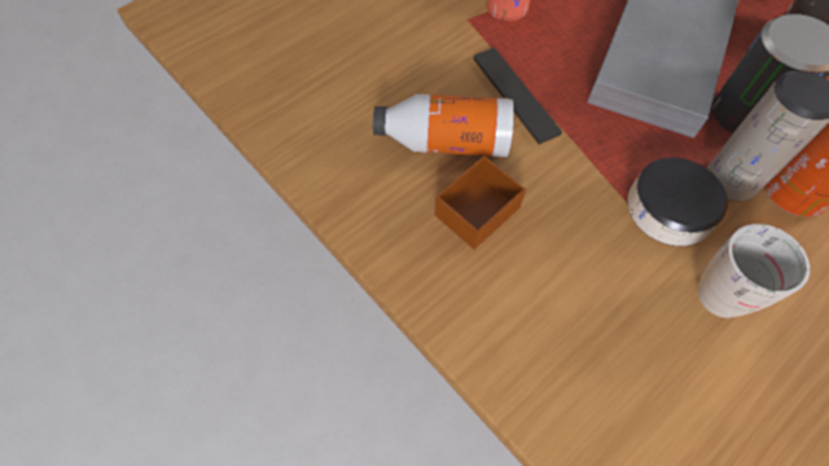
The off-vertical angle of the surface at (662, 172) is 90 degrees.
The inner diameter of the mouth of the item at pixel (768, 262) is 58 mm.
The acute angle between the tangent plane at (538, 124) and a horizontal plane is 1 degree.
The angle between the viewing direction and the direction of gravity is 28 degrees.
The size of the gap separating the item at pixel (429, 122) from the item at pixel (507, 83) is 21 mm.
